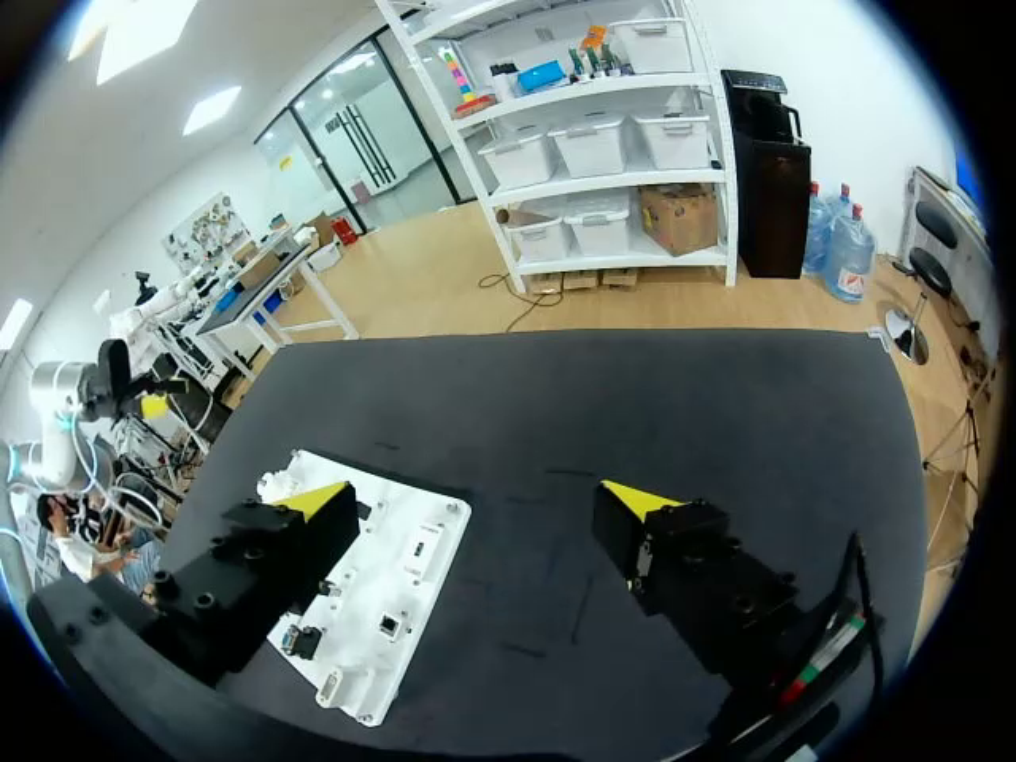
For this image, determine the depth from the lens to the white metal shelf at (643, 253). 53.2in.
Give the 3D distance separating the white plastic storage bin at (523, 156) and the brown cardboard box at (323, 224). Roughly 115.9in.
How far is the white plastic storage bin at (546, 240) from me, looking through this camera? It's about 58.4in away.
